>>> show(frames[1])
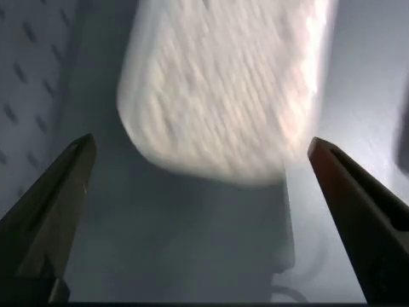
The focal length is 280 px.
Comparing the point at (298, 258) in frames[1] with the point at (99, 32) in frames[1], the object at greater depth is the point at (99, 32) in frames[1].
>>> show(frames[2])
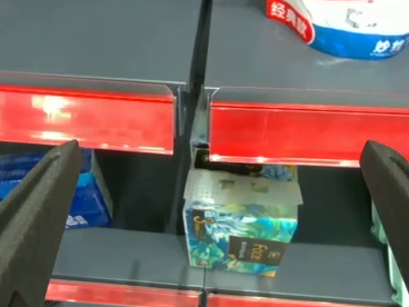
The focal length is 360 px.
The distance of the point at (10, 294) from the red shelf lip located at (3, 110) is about 203 millimeters.
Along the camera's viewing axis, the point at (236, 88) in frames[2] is 232 millimeters out.
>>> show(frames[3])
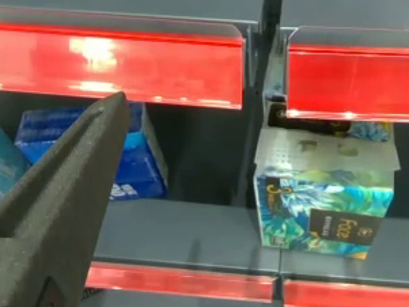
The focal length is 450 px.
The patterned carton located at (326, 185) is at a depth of 399 millimeters.
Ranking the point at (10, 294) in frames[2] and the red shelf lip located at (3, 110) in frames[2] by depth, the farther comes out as the red shelf lip located at (3, 110) in frames[2].
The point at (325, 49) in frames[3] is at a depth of 219 millimeters.
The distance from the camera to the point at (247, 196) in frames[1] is 171 millimeters.
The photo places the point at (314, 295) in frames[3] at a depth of 559 millimeters.
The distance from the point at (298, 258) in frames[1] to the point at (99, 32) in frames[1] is 197 millimeters.
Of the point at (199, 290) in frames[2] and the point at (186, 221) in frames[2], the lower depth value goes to the point at (186, 221) in frames[2].
